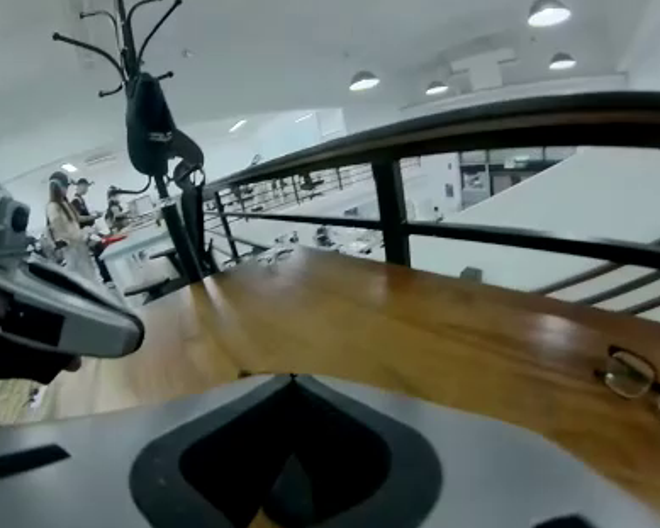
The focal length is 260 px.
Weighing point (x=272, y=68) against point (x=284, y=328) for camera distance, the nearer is point (x=284, y=328).
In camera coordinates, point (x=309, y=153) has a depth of 71.6 cm.
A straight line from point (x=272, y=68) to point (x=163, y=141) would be 438.6 cm long.
